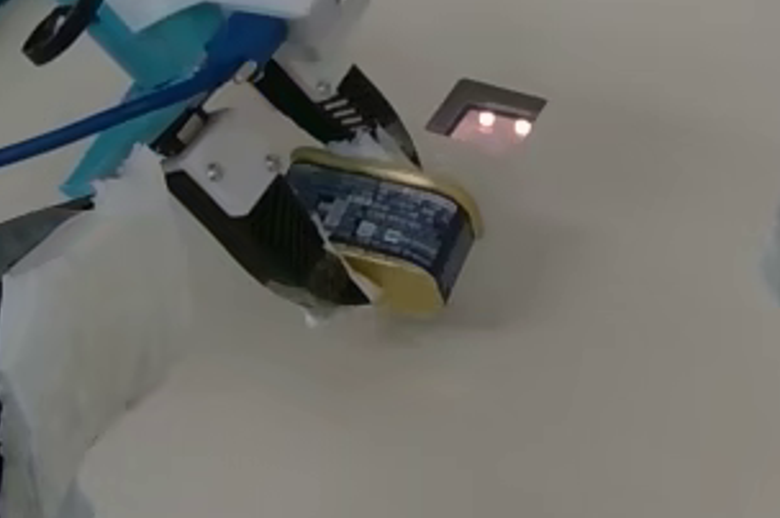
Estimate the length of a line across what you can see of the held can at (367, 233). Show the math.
Physical size ≈ 5.4 cm
Edge pixels: (349, 272), (400, 163)
Size in pixels = √((400 - 349)² + (272 - 163)²) = 120 px
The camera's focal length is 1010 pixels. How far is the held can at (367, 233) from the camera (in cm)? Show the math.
Distance = focal length · physical size / size in pixels = 1010 · 5.4 / 120 = 45.5 cm
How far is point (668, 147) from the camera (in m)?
0.601
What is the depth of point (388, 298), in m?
0.470
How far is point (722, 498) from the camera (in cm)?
46.0
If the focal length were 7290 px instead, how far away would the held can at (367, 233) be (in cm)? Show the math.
Distance = focal length · physical size / size in pixels = 7290 · 5.4 / 120 = 328.1 cm
